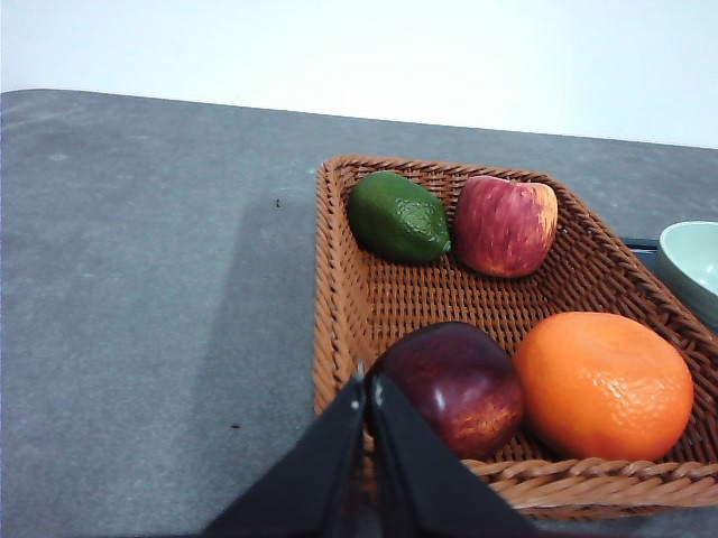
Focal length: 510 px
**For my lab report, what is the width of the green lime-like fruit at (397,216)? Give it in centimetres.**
Maybe 5.7 cm.

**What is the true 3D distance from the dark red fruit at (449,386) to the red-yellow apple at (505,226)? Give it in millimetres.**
My estimate is 166 mm.

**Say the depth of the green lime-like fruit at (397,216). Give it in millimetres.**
It's about 348 mm away.

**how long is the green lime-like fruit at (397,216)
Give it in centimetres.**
Maybe 8.4 cm.

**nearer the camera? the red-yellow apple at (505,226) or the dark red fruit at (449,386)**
The dark red fruit is closer.

